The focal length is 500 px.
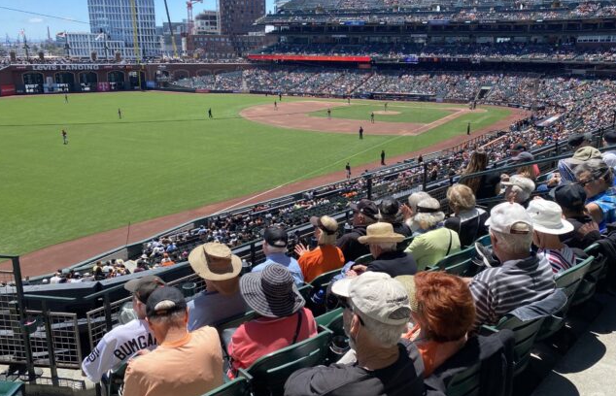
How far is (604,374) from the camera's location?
14.2ft

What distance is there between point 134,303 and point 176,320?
1034 millimetres

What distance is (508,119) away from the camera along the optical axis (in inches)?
1938

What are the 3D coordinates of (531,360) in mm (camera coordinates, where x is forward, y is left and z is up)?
(4664, -2094, -1522)

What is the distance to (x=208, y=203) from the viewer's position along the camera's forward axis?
2375 cm

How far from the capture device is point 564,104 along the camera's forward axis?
54.3 m

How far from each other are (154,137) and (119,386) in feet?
129

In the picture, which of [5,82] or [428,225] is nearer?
[428,225]

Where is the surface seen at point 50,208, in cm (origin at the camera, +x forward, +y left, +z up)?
(2319, 1175, -47)

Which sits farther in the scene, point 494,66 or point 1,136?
point 494,66

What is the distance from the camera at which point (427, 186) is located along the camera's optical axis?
11278 millimetres

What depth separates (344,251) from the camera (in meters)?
6.74

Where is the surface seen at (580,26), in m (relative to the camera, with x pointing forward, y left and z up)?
(69.01, -37.73, 23.74)

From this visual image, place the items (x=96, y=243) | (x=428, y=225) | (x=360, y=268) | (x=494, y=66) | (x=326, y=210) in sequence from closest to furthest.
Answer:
(x=360, y=268)
(x=428, y=225)
(x=326, y=210)
(x=96, y=243)
(x=494, y=66)

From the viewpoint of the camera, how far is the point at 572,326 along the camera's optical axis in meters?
5.10

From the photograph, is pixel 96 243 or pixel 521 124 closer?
pixel 96 243

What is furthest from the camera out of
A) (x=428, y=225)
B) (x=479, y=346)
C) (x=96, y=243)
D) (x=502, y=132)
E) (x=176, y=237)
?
(x=502, y=132)

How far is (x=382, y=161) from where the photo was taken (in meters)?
30.6

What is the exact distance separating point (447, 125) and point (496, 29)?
39696 mm

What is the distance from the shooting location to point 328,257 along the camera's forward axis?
614 centimetres

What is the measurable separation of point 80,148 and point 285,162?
1554 cm

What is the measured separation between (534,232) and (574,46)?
251 feet

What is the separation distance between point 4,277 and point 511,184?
46.6 ft
